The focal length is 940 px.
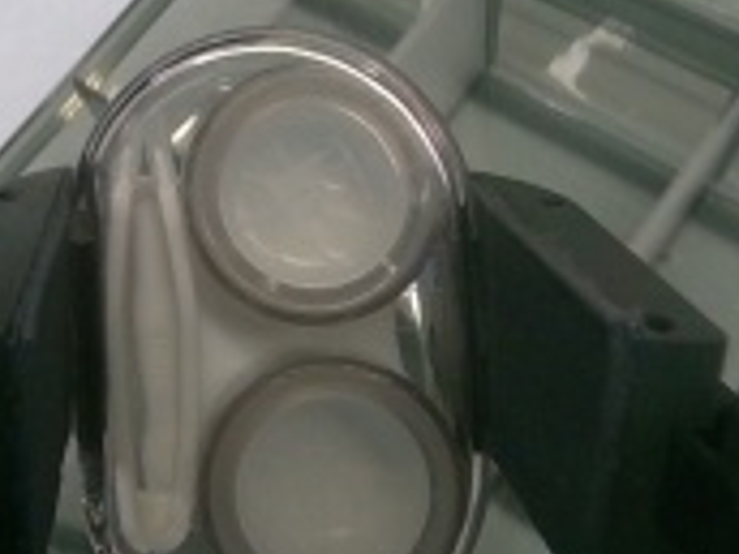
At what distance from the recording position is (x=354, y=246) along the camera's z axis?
0.08 metres

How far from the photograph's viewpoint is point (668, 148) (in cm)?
19.5

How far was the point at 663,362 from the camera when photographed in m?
0.07

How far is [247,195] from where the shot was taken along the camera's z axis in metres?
0.08

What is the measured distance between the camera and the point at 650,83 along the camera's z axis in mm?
199

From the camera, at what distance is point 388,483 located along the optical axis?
8.3 cm

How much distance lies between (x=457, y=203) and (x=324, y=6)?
0.13 m

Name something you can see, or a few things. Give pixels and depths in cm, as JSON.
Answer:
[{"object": "open grey compartment box", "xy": [668, 139], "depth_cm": 19.5}]

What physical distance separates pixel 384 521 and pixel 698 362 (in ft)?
0.09

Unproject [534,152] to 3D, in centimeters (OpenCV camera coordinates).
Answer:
(3.2, -2.5, 19.6)

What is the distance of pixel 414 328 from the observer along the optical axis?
86 mm

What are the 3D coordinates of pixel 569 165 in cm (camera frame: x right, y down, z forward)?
(3.8, -2.3, 19.5)

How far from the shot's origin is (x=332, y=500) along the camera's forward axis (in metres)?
0.08
